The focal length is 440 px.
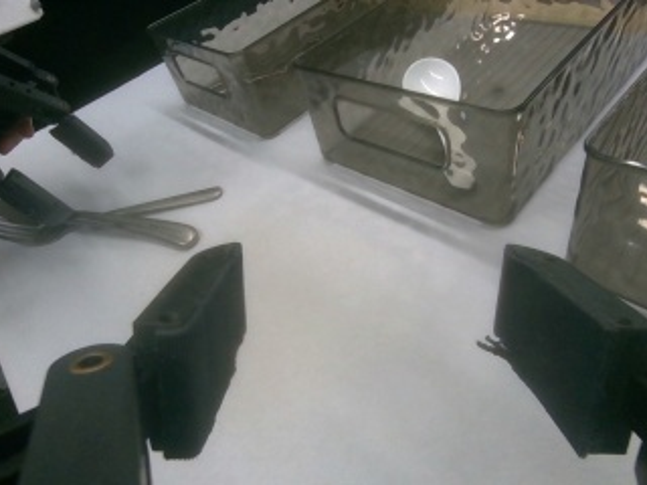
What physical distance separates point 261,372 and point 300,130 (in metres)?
0.219

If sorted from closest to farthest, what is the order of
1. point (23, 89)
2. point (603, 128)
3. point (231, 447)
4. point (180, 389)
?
point (180, 389)
point (603, 128)
point (231, 447)
point (23, 89)

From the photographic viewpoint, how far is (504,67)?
0.359 metres

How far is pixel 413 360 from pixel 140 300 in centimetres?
17.5

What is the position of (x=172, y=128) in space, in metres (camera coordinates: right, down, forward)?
(-0.145, -0.110, 0.427)

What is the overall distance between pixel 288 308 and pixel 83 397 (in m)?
0.191

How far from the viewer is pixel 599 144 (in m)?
0.177

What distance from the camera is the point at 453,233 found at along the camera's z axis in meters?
0.257

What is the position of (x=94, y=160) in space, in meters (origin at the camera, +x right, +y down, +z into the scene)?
(-0.180, -0.064, 0.347)

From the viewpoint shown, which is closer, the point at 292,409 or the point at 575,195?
the point at 292,409

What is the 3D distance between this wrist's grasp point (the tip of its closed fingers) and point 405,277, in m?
0.136

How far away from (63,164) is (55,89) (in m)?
0.128

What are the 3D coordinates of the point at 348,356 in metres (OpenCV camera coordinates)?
(0.013, 0.057, 0.218)

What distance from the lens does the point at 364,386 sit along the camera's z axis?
206 millimetres

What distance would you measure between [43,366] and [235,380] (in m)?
0.127

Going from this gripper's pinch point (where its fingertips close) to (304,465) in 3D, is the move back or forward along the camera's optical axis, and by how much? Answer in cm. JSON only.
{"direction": "forward", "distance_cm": 7.6}

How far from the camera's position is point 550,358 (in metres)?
0.081

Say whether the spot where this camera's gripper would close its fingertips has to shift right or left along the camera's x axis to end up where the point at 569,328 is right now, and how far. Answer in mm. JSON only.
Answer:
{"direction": "right", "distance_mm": 32}

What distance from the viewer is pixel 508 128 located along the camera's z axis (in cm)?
20.1

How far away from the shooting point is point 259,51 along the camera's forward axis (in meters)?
0.329

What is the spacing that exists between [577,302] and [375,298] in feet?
0.547

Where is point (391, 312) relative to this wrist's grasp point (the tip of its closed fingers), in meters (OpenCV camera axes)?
(0.025, 0.030, 0.118)

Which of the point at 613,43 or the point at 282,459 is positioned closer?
the point at 282,459

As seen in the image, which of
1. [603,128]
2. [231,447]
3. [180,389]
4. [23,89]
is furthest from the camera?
[23,89]

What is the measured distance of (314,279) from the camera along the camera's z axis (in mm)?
257

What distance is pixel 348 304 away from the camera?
0.788 ft

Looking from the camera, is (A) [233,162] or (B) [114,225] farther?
(A) [233,162]
